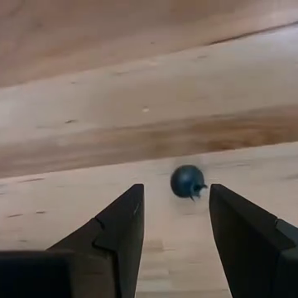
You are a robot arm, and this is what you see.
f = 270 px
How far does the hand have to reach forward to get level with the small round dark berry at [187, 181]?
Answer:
1.2 cm
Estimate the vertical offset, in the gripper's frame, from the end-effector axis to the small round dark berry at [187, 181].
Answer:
0.2 cm up
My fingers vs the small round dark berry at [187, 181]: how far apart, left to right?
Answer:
0.3 cm to the right
